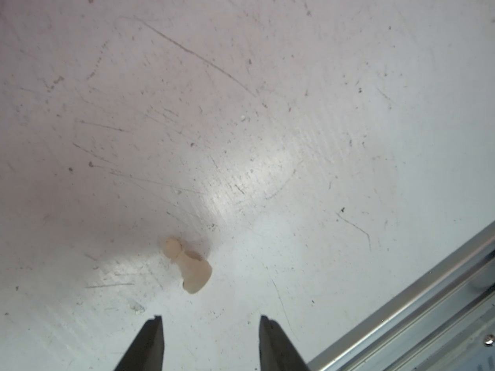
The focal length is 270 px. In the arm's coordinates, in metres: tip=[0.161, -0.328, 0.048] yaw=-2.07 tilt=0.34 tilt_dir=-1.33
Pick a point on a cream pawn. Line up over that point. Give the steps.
Cream pawn: at (189, 267)
Spot straight below the gripper: (189, 276)
Offset right in the picture: about 0.001 m
Offset up in the picture: about 0.005 m
Picture right, in the arm's axes = (cos(yaw), sin(yaw)) = (cos(-2.07), sin(-2.07)) = (-0.479, -0.878)
Picture up, in the arm's axes = (-sin(yaw), cos(yaw)) = (0.878, -0.479)
Move = offset right * picture right + offset up * picture up = 0.001 * (-0.479, -0.878) + 0.005 * (0.878, -0.479) = (0.004, -0.003) m
New position = tip + move = (0.161, -0.328) + (0.004, -0.003) = (0.165, -0.331) m
Distance to move = sqrt(0.004^2 + (-0.003)^2) = 0.005 m
Lined up before moving (within 0.02 m)? 0.005 < 0.02, so yes
